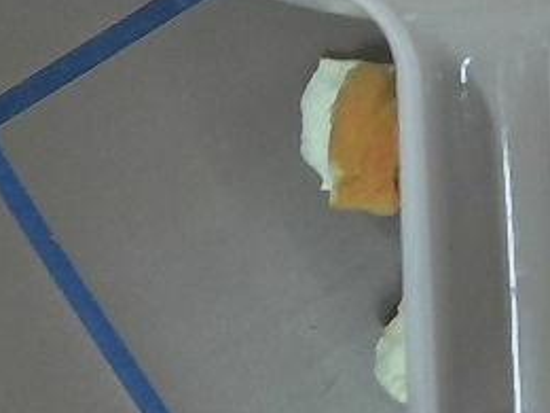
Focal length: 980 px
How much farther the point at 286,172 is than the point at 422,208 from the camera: 9.3 inches.
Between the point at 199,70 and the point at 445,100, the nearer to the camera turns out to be the point at 445,100.
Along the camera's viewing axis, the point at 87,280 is 16.3 inches out.
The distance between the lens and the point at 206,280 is 15.9 inches.
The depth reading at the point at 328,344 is 15.7 inches.
